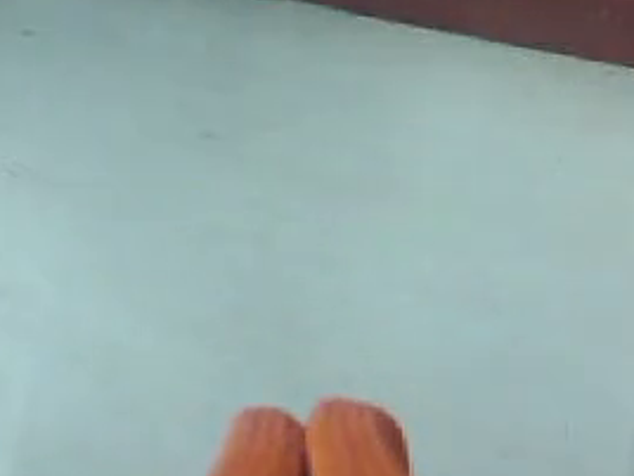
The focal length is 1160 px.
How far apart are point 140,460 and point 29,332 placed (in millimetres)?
38

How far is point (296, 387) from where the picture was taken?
250mm

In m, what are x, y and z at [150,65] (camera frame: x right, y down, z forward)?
(-0.038, -0.039, 0.261)

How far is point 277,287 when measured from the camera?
25.2cm

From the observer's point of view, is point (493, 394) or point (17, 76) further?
point (17, 76)

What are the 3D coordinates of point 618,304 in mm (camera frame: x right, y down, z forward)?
(62, 13, 240)

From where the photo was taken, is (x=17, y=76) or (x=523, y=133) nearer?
(x=523, y=133)

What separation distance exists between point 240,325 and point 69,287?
0.040 m

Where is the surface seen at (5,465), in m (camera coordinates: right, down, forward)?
(-0.068, 0.050, 0.260)

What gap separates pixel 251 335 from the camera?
0.828 ft

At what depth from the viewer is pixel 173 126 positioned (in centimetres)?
25.9

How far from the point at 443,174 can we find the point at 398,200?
0.011 m

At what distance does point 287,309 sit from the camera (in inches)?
9.90

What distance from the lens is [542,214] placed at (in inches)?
9.59

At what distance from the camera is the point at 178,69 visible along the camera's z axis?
0.853 feet

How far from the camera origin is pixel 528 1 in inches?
8.34

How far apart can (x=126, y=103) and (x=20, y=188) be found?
31 mm

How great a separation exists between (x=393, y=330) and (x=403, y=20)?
2.61 inches

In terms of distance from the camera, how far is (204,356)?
0.833ft

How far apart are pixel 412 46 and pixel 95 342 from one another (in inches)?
3.75
